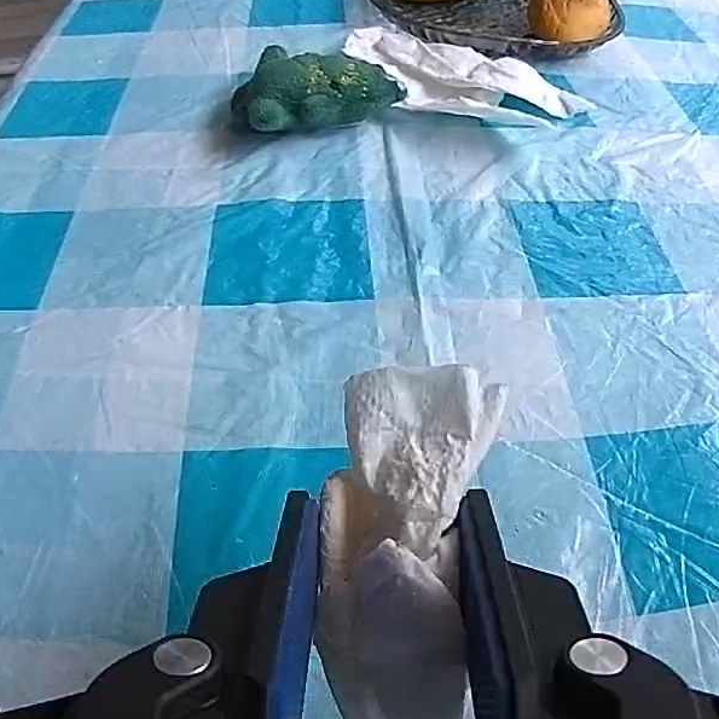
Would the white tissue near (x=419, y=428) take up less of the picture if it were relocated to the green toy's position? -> yes
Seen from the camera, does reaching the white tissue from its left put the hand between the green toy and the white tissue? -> yes
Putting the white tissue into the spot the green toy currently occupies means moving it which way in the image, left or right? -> left
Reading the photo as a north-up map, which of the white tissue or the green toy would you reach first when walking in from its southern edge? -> the white tissue
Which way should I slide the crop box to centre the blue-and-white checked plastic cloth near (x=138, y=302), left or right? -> left
